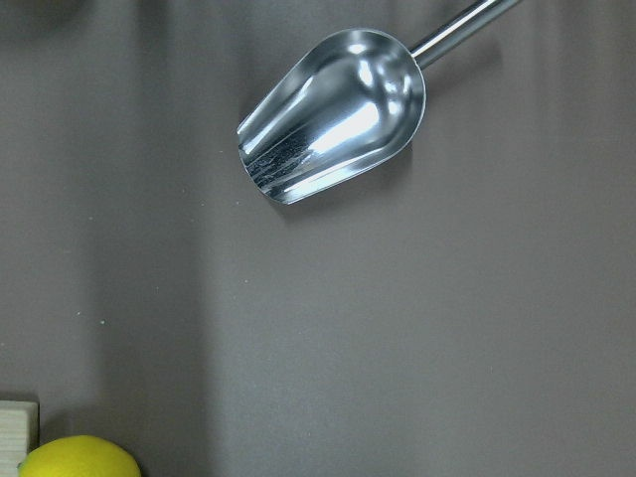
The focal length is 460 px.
Question: In the actual world, pixel x=298, y=202 is how far from pixel x=50, y=220, in millimetres?
Answer: Approximately 193 millimeters.

Question: How far are pixel x=144, y=199 and pixel x=599, y=108 from each other, in millimetres?
Answer: Approximately 374 millimeters.

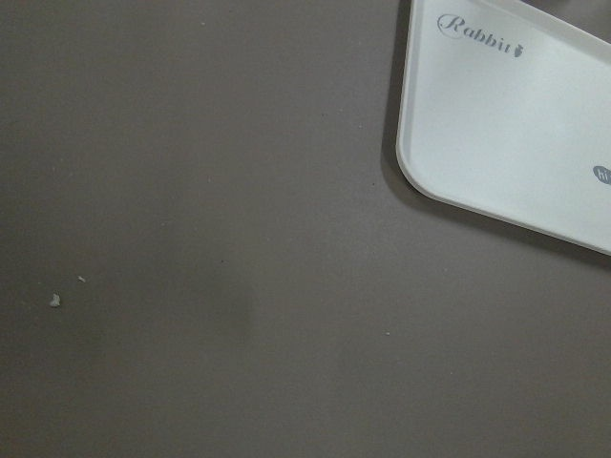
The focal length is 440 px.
Question: In the actual world, pixel x=558, y=318 is how far from pixel x=330, y=433, in millimetres?
Answer: Approximately 192 millimeters.

Question: How far are pixel x=175, y=243 and pixel x=410, y=427 from each other, in millimetres?
Answer: Approximately 174 millimeters.

